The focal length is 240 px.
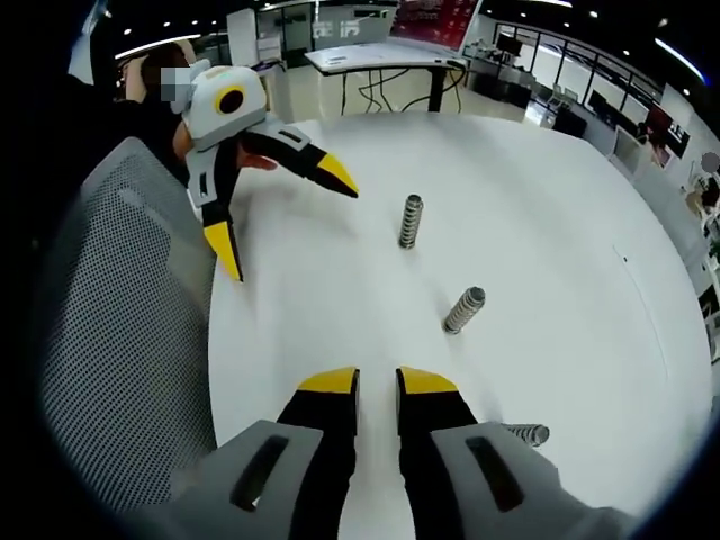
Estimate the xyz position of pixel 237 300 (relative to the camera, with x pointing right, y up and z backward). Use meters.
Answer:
(-0.123, -0.033, -0.198)

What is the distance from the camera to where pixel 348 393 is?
0.278 ft

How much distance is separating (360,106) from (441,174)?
2.39 m

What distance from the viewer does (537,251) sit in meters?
0.23

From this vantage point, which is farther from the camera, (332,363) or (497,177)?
(497,177)

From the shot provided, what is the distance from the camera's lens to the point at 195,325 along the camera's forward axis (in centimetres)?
19.6

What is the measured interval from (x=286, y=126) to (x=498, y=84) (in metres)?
4.96

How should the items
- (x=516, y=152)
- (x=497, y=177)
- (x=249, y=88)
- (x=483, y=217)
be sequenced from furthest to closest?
(x=516, y=152) → (x=497, y=177) → (x=483, y=217) → (x=249, y=88)

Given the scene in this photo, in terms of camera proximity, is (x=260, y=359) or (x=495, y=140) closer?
(x=260, y=359)

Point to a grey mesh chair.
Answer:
[114,339]

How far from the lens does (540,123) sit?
292.0cm

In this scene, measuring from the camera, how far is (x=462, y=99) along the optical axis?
2.90m

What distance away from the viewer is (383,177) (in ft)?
0.99

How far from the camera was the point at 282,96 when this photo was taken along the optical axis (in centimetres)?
204.0

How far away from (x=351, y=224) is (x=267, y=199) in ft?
0.41

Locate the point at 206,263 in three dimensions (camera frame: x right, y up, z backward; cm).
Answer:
(-19.3, 0.3, -23.6)

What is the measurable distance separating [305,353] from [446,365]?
0.356 feet

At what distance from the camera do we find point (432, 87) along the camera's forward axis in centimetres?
51.7
